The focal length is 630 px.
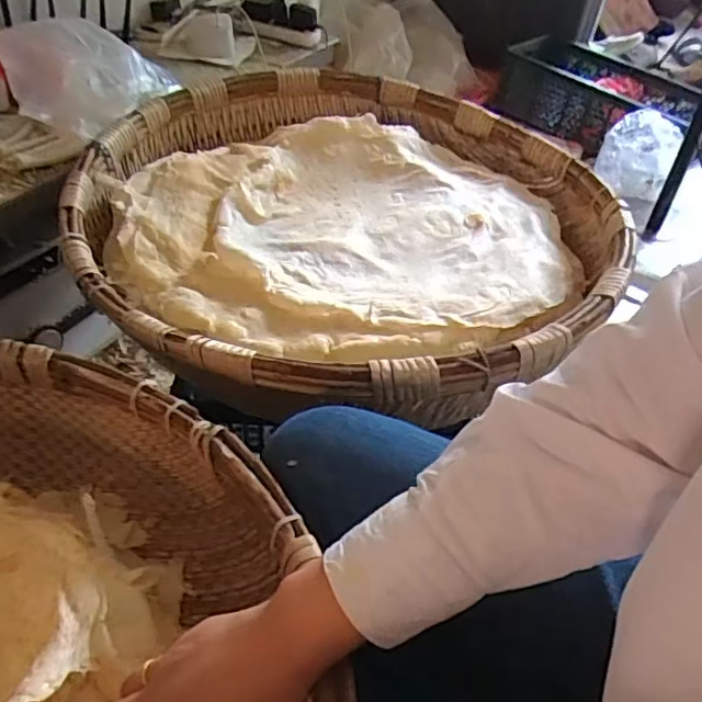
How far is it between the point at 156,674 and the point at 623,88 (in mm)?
2226

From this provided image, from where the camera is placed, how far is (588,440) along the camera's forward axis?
0.33 metres

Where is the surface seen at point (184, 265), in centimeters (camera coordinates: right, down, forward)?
(-18.7, -9.6, 71.4)

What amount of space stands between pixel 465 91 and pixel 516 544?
6.807 ft

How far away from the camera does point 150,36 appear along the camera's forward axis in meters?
1.16

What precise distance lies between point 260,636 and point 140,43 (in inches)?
44.12

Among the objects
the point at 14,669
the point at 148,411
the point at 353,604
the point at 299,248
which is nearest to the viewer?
the point at 353,604

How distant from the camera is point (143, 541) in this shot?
585mm

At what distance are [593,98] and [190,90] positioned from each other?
1.56 meters

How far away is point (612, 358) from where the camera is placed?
1.089 feet

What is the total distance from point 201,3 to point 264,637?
4.234 ft

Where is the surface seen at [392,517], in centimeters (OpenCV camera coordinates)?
(2.3, 9.4, 35.9)

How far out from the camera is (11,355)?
1.860 feet

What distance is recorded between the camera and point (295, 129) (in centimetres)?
95.3

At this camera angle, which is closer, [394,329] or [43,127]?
[394,329]

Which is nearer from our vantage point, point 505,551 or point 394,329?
point 505,551

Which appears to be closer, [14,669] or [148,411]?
[14,669]

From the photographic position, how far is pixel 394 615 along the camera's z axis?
1.118 feet

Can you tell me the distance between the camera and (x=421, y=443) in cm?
53.3

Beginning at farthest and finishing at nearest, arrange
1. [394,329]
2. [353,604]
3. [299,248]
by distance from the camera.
[299,248] → [394,329] → [353,604]

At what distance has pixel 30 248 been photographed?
0.94 metres

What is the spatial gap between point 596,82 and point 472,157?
127.9 cm

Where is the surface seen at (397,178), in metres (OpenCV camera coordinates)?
(0.069, -0.256, 0.942)
